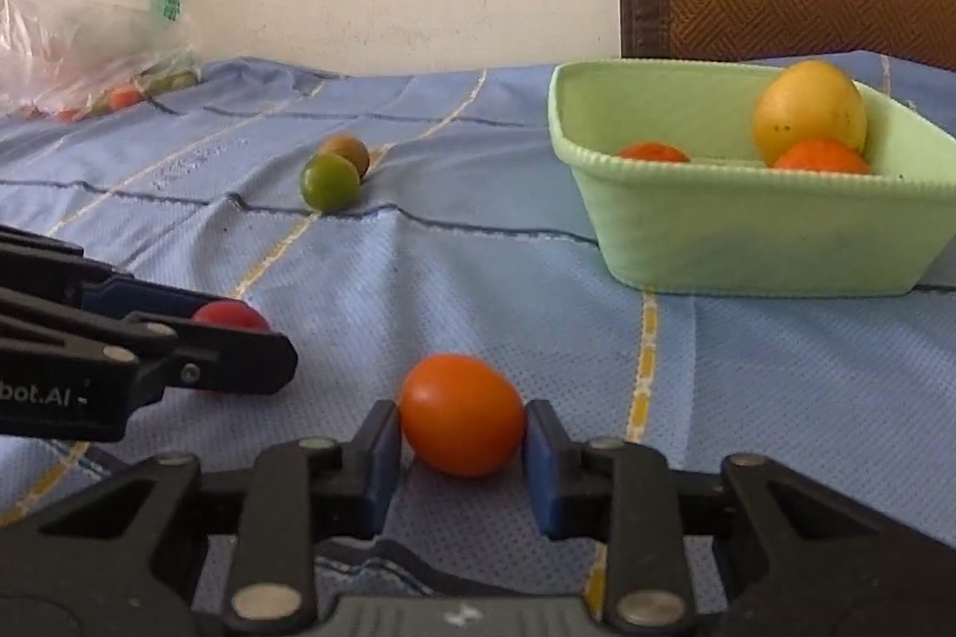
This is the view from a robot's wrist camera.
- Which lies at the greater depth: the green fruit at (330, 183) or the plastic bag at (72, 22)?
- My answer is the plastic bag.
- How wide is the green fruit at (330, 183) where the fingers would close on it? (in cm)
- My estimate is 2.8 cm.
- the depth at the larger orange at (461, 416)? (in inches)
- The larger orange at (461, 416) sits about 5.3 in away.
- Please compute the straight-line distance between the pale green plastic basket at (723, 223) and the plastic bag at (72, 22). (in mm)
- Somewhere around 541 mm.
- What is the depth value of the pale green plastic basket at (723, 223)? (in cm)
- Estimated at 19.2 cm.
